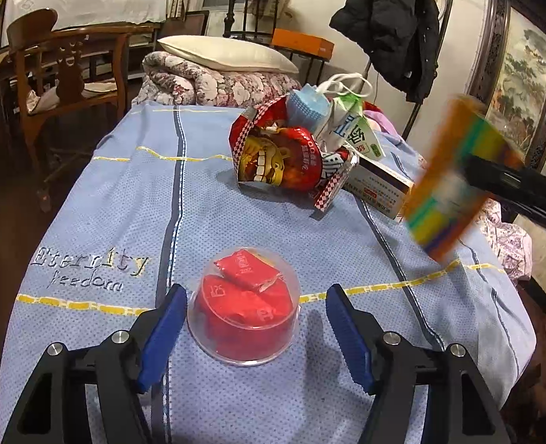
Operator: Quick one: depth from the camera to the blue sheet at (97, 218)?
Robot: 14.1 centimeters.
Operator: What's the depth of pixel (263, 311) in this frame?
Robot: 9.5 centimeters.
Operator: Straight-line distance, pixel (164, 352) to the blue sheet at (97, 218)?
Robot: 11.8 centimeters.
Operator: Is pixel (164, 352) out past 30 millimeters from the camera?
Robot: Yes.
